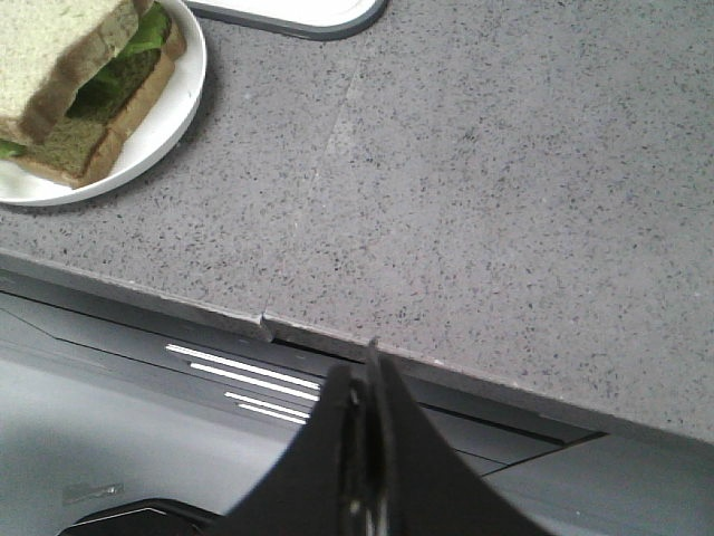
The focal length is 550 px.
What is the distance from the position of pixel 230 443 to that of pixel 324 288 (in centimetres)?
98.2

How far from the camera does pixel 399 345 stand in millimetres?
284

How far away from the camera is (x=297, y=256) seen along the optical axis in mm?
308

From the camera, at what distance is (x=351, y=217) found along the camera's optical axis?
317mm

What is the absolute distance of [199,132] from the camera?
1.134 ft

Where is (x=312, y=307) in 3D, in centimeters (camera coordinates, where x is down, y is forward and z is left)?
(2.8, 29.4, 2.2)

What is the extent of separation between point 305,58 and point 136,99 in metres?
0.111

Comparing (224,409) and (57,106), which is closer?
(57,106)

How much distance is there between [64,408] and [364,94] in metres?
1.149

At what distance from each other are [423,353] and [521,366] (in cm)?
4.9

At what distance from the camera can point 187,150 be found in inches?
13.38

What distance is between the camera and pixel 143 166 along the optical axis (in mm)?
321

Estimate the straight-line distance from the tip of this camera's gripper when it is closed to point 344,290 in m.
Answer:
0.182

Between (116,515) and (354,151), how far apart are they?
1.029m

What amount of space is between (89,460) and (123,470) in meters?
0.076

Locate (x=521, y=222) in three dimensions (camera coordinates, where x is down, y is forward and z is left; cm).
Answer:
(-1.8, 31.3, -9.6)

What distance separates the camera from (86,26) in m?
0.285

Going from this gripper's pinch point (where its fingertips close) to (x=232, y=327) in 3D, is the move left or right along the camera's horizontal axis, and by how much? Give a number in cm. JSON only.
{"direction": "left", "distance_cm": 7.1}

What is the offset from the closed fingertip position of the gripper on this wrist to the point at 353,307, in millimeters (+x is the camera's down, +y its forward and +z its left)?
(-4, 177, 3)

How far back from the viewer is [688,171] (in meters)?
0.325

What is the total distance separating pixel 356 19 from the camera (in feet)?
1.223

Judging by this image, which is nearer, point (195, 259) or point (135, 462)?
point (195, 259)

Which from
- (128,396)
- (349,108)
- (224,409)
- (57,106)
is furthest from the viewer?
(128,396)

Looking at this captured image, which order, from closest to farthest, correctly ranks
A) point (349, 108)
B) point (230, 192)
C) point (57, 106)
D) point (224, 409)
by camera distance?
point (57, 106) → point (230, 192) → point (349, 108) → point (224, 409)

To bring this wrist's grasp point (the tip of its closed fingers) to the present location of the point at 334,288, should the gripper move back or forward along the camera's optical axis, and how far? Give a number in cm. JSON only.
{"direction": "forward", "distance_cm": 18.2}

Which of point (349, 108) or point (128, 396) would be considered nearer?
point (349, 108)

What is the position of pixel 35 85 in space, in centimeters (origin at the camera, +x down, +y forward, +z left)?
(-8.2, 26.7, 15.3)
